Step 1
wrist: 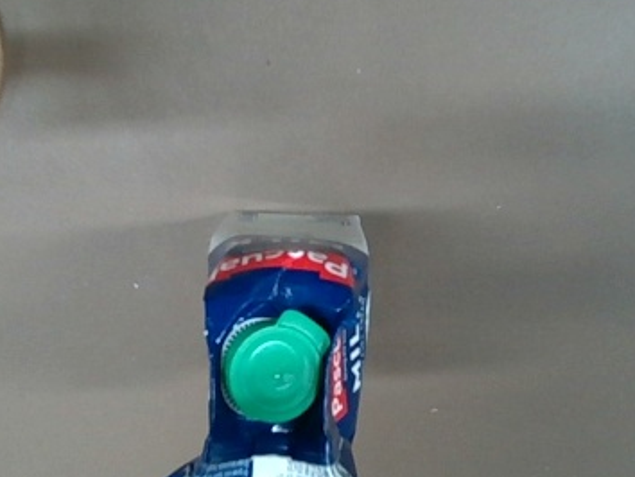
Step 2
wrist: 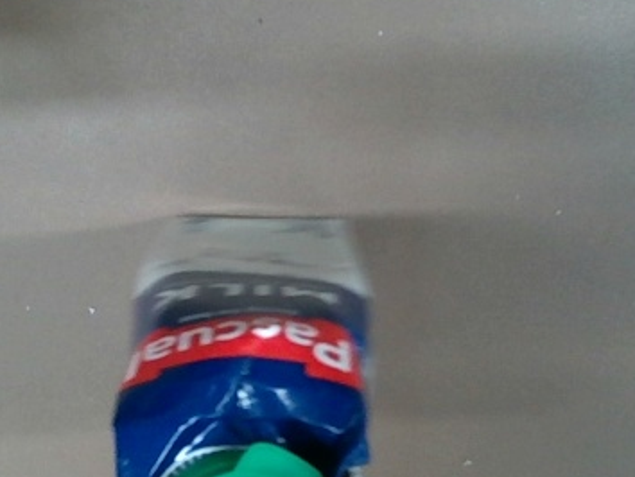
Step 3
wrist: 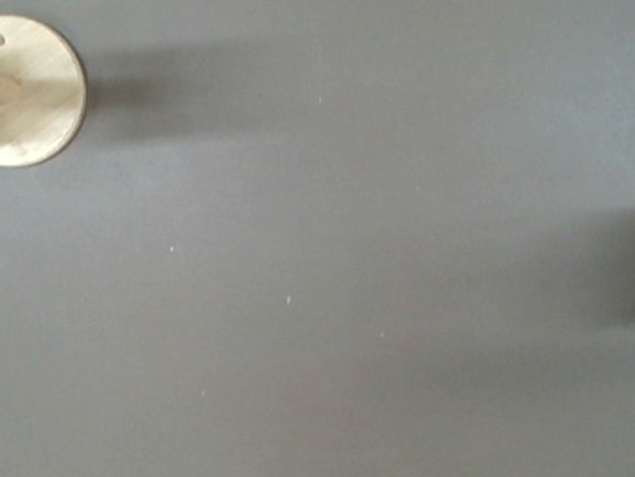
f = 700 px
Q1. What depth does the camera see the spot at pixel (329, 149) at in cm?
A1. 58.7

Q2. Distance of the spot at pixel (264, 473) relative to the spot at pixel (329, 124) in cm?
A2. 30.8

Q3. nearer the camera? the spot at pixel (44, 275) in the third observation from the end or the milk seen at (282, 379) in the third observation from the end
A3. milk seen at (282, 379) in the third observation from the end

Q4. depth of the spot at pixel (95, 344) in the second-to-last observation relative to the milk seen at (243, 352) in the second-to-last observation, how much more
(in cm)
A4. 18.1

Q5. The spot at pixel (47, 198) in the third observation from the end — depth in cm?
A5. 39.4

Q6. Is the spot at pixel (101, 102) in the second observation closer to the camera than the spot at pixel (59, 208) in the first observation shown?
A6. yes

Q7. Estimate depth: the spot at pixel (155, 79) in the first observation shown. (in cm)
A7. 38.3

